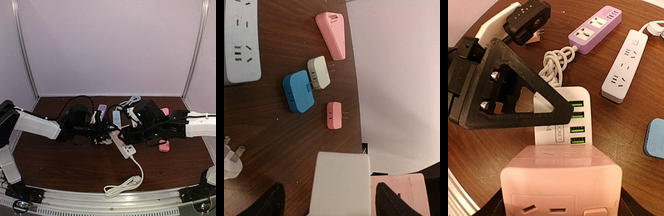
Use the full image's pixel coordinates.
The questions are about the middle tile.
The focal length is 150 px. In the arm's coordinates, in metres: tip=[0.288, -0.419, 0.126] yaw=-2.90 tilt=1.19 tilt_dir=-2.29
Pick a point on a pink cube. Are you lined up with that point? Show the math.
Pink cube: at (406, 191)
Spot straight below the gripper: (236, 163)
Offset right in the picture ≈ 0.042 m
Offset up in the picture ≈ -0.012 m
Picture right, in the arm's axes = (cos(yaw), sin(yaw)) = (cos(-2.90), sin(-2.90)) = (-0.971, -0.239)
Picture up, in the arm's axes = (-sin(yaw), cos(yaw)) = (0.239, -0.971)
Move = offset right · picture right + offset up · picture up = 0.042 · (-0.971, -0.239) + (-0.012) · (0.239, -0.971) = (-0.044, 0.002) m
New position = tip + move = (0.288, -0.419) + (-0.044, 0.002) = (0.244, -0.417) m
Distance to move = √((-0.044)² + 0.002²) = 0.044 m
Lined up (within 0.02 m)? 0.044 ≥ 0.02, so no
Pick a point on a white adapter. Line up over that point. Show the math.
White adapter: at (319, 72)
Spot straight below the gripper: (236, 163)
Offset right in the picture ≈ 0.152 m
Offset up in the picture ≈ 0.158 m
Picture right, in the arm's axes = (cos(yaw), sin(yaw)) = (cos(-2.90), sin(-2.90)) = (-0.971, -0.239)
Picture up, in the arm's axes = (-sin(yaw), cos(yaw)) = (0.239, -0.971)
Move = offset right · picture right + offset up · picture up = 0.152 · (-0.971, -0.239) + 0.158 · (0.239, -0.971) = (-0.110, -0.190) m
New position = tip + move = (0.288, -0.419) + (-0.110, -0.190) = (0.178, -0.609) m
Distance to move = √((-0.110)² + (-0.190)²) = 0.220 m
Already lined up (within 0.02 m)? 0.220 ≥ 0.02, so no
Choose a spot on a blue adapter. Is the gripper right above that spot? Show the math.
Blue adapter: at (297, 91)
Spot straight below the gripper: (236, 163)
Offset right in the picture ≈ 0.092 m
Offset up in the picture ≈ 0.104 m
Picture right, in the arm's axes = (cos(yaw), sin(yaw)) = (cos(-2.90), sin(-2.90)) = (-0.971, -0.239)
Picture up, in the arm's axes = (-sin(yaw), cos(yaw)) = (0.239, -0.971)
Move = offset right · picture right + offset up · picture up = 0.092 · (-0.971, -0.239) + 0.104 · (0.239, -0.971) = (-0.064, -0.123) m
New position = tip + move = (0.288, -0.419) + (-0.064, -0.123) = (0.224, -0.542) m
Distance to move = √((-0.064)² + (-0.123)²) = 0.139 m
Lined up (within 0.02 m)? 0.139 ≥ 0.02, so no
